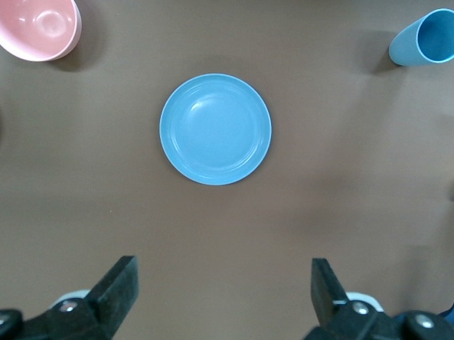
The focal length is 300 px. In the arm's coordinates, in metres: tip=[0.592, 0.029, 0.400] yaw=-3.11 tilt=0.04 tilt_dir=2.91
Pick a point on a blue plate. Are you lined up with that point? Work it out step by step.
Blue plate: pixel (215, 121)
Where the gripper would land: (230, 162)
Error right in the image ≈ -0.028 m
Error up in the image ≈ 0.078 m
Image right, in the arm's axes = (cos(yaw), sin(yaw)) = (cos(-3.11), sin(-3.11)) = (-1.000, -0.032)
Image up, in the arm's axes = (-sin(yaw), cos(yaw)) = (0.032, -1.000)
Move = error right × image right + error up × image up = -0.028 × (-1.000, -0.032) + 0.078 × (0.032, -1.000) = (0.030, -0.077) m
Goal = tip + move = (0.592, 0.029) + (0.030, -0.077) = (0.622, -0.048) m
Length of the move = √(0.030² + (-0.077)²) = 0.083 m
Lined up (within 0.02 m)? 0.083 ≥ 0.02, so no
